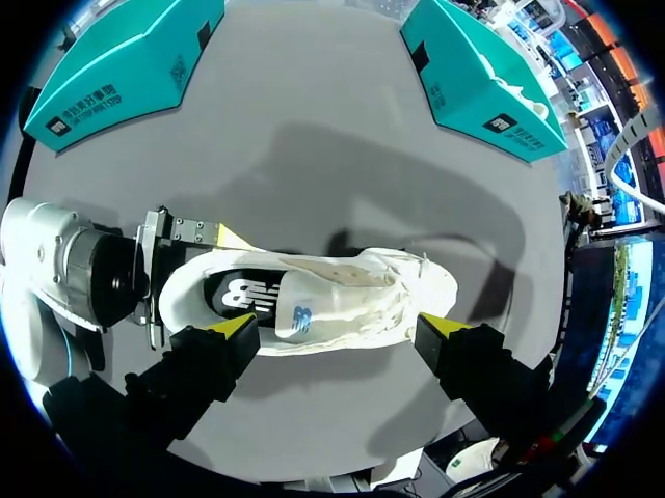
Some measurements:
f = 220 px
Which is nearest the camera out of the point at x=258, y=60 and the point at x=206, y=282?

The point at x=206, y=282 is in front.

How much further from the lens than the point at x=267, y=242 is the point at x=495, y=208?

Roughly 9.7 cm.

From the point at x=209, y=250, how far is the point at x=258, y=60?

Best guess: 28.9 cm.

